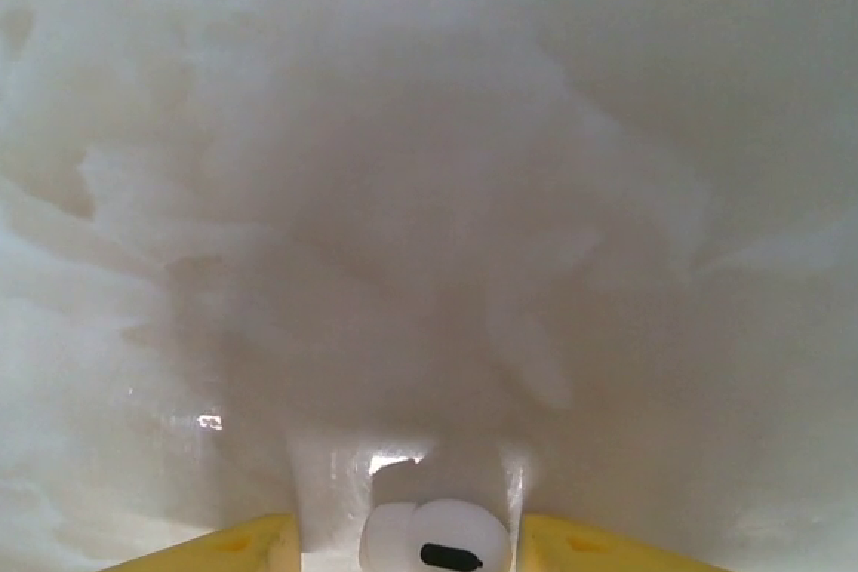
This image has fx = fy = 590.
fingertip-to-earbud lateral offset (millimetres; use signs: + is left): -4
